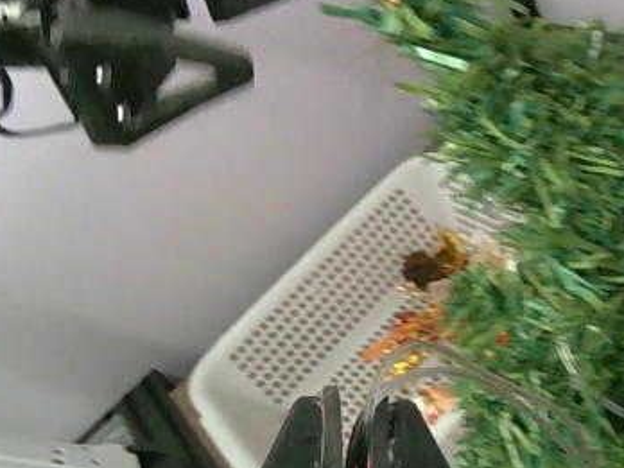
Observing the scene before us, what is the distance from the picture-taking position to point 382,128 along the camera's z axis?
98.1 centimetres

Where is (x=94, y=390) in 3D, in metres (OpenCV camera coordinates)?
(-0.264, 0.190, 0.895)

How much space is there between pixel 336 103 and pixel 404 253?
26.6 cm

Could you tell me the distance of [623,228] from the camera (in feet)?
0.684

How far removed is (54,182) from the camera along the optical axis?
2.553 feet

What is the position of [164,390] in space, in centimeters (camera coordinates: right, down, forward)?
(-17.8, 18.9, 88.6)

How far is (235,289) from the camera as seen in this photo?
94.9cm

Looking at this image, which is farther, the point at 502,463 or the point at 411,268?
the point at 411,268

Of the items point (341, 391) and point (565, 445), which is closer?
point (565, 445)

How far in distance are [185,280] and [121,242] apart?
0.335ft

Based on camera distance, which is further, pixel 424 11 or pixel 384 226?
pixel 384 226

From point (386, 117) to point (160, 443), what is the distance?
0.510 metres

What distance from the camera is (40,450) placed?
539 millimetres

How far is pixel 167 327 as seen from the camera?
3.005 ft

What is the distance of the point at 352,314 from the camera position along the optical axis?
75.2 centimetres

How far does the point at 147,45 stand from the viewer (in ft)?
0.955

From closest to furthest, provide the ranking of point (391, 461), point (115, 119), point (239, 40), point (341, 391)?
point (391, 461)
point (115, 119)
point (341, 391)
point (239, 40)

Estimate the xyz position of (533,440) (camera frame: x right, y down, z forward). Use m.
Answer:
(0.078, 0.072, 0.243)

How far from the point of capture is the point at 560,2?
960 mm

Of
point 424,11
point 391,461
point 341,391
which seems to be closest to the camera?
point 391,461

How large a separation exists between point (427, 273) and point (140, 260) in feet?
1.148

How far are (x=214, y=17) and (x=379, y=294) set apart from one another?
1.441 ft

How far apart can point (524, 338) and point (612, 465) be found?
0.179 ft
